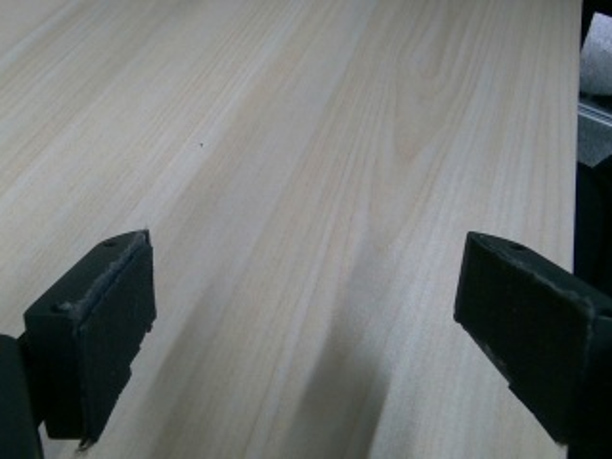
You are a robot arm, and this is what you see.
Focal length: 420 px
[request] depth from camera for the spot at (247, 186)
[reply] About 5.8 inches
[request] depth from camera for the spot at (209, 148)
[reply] About 6.0 inches
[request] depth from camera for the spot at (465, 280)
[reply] About 3.8 inches
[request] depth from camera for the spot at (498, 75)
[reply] About 8.0 inches
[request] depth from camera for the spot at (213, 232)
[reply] About 5.3 inches
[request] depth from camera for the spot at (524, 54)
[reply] About 8.5 inches
